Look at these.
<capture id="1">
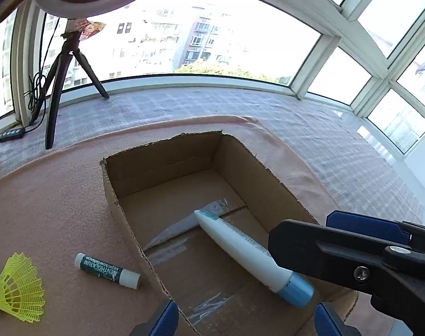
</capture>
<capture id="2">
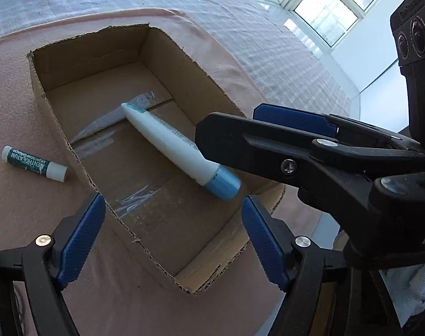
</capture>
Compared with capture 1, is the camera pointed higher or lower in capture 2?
lower

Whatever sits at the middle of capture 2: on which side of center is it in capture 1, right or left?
right

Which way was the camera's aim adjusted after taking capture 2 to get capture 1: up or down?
up

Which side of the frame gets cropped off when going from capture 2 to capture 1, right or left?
right

